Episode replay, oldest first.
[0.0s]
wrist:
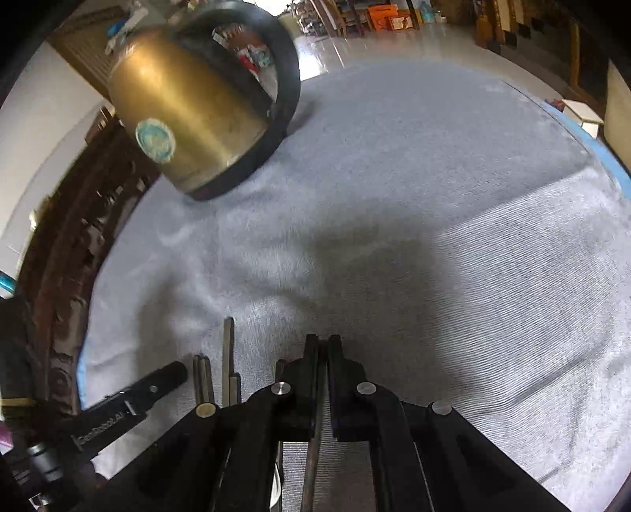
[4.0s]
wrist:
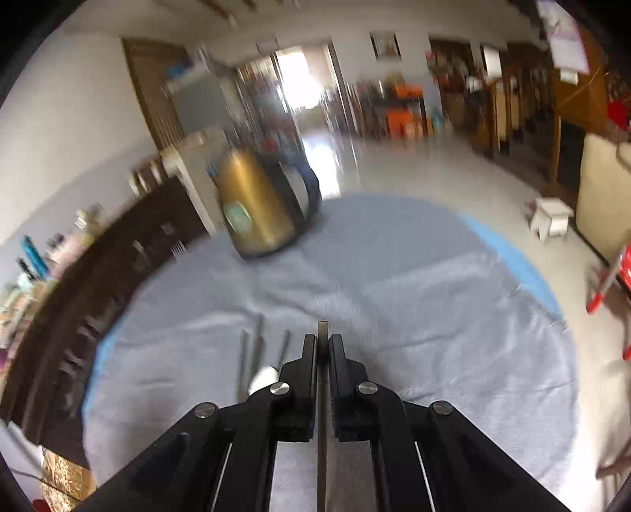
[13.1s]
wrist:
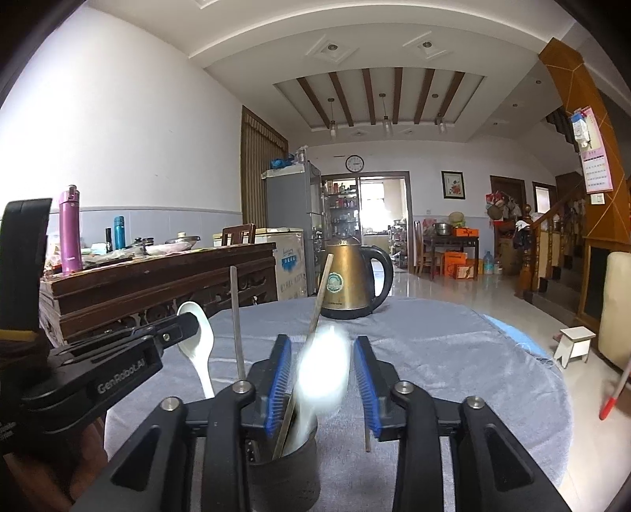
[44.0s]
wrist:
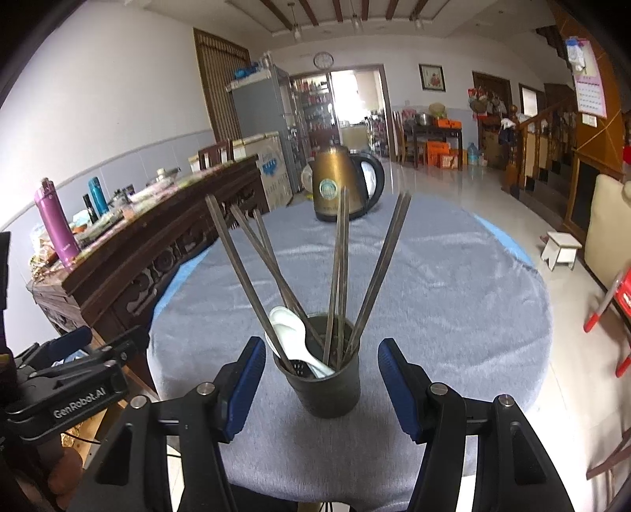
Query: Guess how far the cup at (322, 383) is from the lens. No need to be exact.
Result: Judging by eye, the cup at (322, 383) is 19 cm from the camera.
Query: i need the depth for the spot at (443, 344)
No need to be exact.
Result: The camera's distance to the spot at (443, 344) comes out to 29 cm.
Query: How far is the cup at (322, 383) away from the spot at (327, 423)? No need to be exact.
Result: distance from the cup at (322, 383) to the spot at (327, 423) is roughly 9 cm
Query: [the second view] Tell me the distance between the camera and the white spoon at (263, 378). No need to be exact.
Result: The white spoon at (263, 378) sits 27 cm from the camera.
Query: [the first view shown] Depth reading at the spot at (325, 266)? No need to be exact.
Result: Seen from the camera, the spot at (325, 266) lies at a depth of 15 cm.
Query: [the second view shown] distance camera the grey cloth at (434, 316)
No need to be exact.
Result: Seen from the camera, the grey cloth at (434, 316) lies at a depth of 28 cm.
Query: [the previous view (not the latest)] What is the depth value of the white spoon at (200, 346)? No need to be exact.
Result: The distance from the camera to the white spoon at (200, 346) is 16 cm.
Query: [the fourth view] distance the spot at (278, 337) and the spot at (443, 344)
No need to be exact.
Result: The actual distance between the spot at (278, 337) and the spot at (443, 344) is close to 22 cm.
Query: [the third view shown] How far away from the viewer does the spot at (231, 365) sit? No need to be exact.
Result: The spot at (231, 365) sits 40 cm from the camera.
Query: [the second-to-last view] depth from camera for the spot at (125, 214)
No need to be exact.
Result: The spot at (125, 214) is at a depth of 118 cm.
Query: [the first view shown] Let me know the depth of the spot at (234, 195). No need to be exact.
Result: From where the picture was taken, the spot at (234, 195) is about 21 cm away.
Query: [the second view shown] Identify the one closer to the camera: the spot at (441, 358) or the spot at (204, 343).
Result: Of the spot at (441, 358) and the spot at (204, 343), nearest the camera position is the spot at (441, 358).
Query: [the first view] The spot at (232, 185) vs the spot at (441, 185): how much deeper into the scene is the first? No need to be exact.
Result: The depth of the spot at (232, 185) minus the depth of the spot at (441, 185) comes out to 8 cm.
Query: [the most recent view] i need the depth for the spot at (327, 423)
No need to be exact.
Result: The camera depth at the spot at (327, 423) is 24 cm.
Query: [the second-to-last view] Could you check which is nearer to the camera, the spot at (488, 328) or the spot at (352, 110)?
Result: Of the spot at (488, 328) and the spot at (352, 110), the shallower in depth is the spot at (488, 328).
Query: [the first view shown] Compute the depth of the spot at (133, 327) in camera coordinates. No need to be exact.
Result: Measured from the camera, the spot at (133, 327) is 21 cm away.
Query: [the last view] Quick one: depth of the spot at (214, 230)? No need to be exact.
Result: In camera coordinates, the spot at (214, 230) has a depth of 75 cm.
